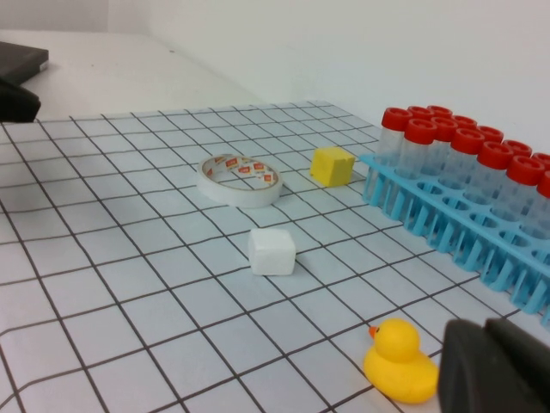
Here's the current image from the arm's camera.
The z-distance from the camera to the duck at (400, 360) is 324 millimeters.
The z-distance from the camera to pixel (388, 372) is 322 millimeters.
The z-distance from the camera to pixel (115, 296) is 378 millimeters.
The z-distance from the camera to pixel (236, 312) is 384 millimeters.
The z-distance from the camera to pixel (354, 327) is 389 millimeters.
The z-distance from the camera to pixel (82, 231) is 446 millimeters.
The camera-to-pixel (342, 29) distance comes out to 833 millimeters.
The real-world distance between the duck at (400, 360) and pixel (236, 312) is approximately 122 millimeters.
